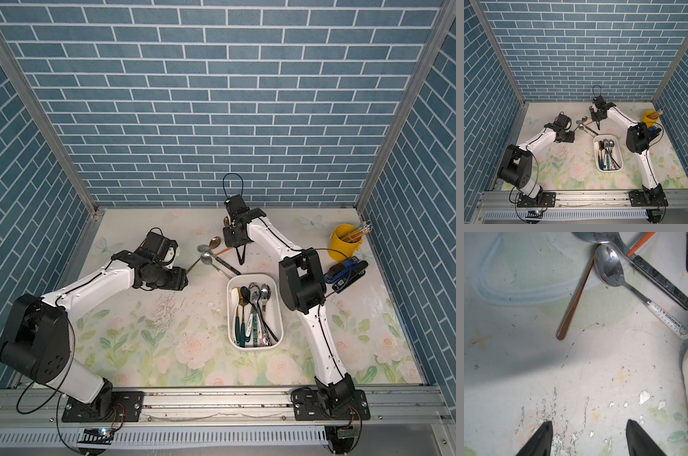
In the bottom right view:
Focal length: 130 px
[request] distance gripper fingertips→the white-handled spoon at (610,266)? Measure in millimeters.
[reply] 167
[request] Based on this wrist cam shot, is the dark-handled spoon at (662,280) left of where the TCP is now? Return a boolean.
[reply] false
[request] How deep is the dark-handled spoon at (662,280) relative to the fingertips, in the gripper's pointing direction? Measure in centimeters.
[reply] 13.6
